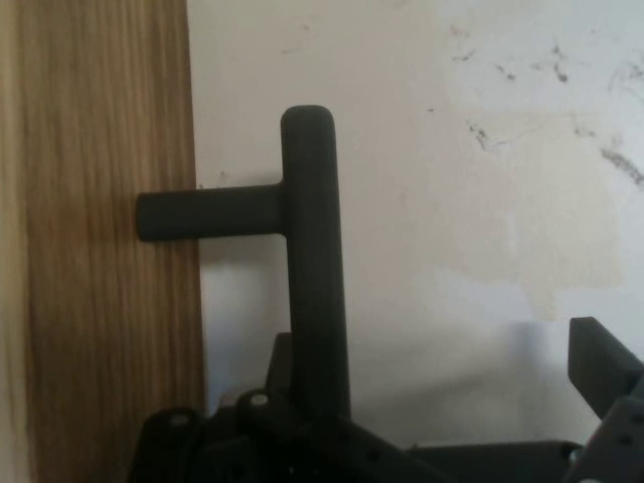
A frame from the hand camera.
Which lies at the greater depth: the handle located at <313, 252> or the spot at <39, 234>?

The handle located at <313, 252>

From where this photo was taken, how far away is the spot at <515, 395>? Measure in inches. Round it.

9 inches

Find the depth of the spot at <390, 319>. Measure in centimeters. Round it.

22 centimeters

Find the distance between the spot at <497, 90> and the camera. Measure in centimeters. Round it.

22 centimeters

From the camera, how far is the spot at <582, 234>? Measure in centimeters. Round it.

22 centimeters

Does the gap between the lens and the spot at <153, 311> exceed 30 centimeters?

No

